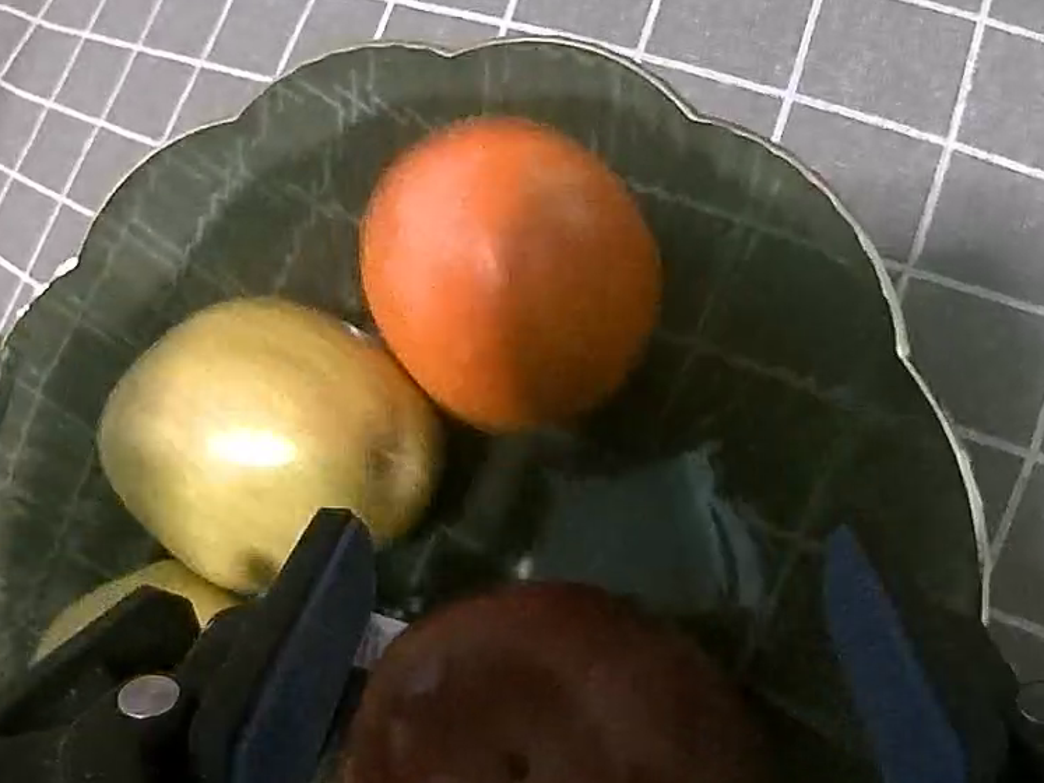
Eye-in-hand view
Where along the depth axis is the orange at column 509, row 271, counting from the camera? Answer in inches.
6.1in from the camera.

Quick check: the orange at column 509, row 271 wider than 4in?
No.

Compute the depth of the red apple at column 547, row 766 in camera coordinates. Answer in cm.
Estimated at 11.6cm.

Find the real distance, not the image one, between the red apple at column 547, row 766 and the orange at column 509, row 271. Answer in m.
About 0.085m.

